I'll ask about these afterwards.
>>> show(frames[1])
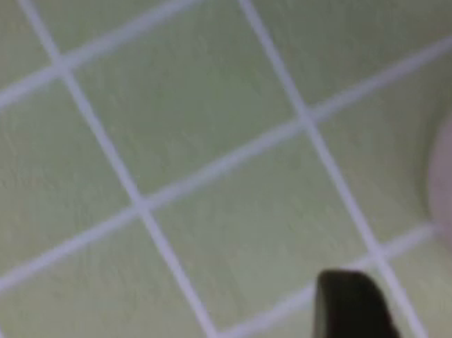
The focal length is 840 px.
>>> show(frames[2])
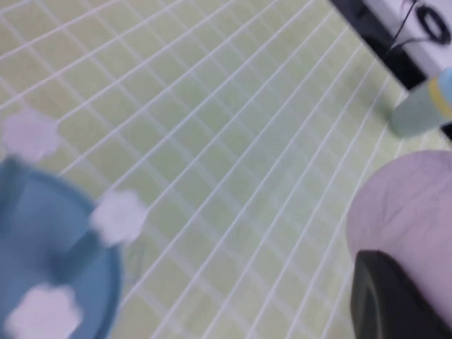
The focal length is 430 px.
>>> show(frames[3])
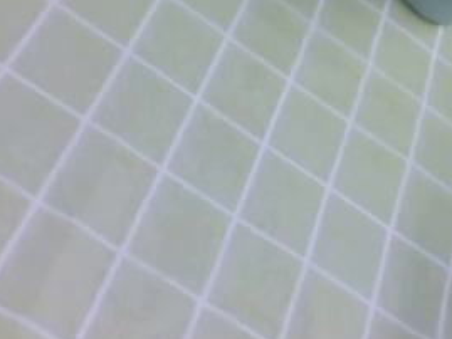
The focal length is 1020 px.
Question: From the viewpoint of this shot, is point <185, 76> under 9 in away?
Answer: No

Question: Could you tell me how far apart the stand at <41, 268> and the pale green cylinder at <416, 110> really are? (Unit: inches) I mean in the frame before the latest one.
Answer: 22.0

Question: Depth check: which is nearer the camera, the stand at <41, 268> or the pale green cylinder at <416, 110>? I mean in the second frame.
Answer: stand

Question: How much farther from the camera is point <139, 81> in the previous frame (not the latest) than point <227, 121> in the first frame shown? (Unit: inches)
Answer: 7.9

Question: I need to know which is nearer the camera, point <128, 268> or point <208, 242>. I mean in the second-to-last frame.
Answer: point <128, 268>

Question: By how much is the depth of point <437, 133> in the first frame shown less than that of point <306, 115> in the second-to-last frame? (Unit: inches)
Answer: 12.7

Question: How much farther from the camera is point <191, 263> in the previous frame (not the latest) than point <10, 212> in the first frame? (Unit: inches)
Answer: 5.4

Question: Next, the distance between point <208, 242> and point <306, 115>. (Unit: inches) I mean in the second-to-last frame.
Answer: 10.2

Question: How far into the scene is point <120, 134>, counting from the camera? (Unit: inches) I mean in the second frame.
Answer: 15.9

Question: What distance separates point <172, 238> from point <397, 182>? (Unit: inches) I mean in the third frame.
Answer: 5.4

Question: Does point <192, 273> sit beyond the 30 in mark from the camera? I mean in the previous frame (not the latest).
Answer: No

